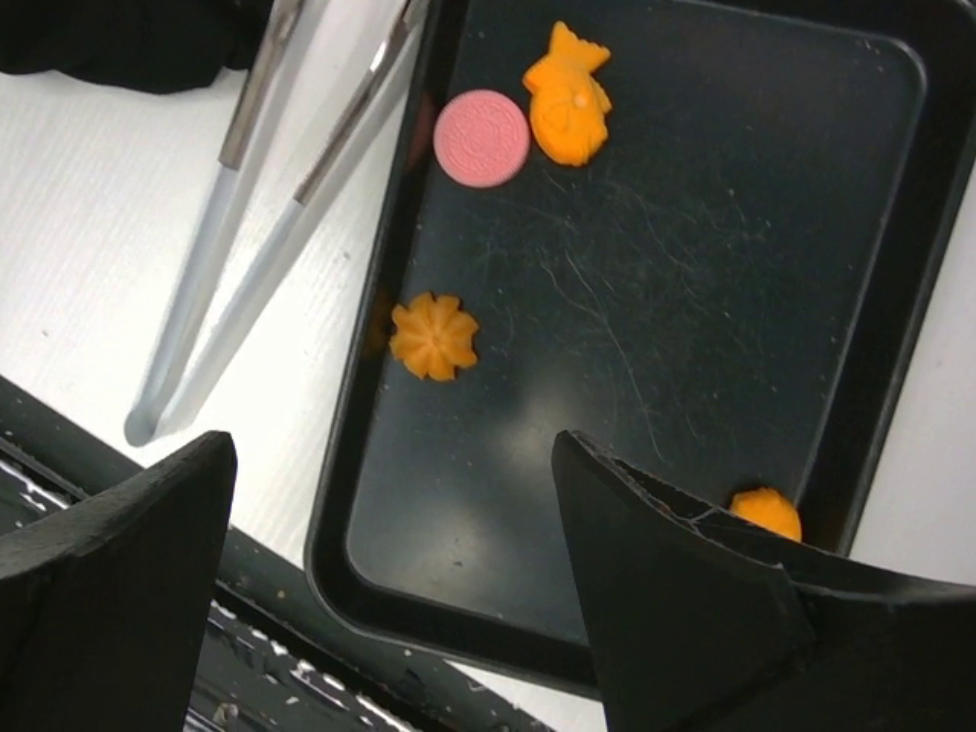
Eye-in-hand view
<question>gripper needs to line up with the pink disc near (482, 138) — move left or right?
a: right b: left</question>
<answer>a</answer>
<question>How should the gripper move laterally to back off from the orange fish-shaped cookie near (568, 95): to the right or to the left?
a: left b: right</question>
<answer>a</answer>
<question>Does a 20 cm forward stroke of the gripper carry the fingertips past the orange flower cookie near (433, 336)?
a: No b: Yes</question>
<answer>b</answer>
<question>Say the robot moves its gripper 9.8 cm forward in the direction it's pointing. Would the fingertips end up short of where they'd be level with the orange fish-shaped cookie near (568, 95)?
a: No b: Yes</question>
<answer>b</answer>
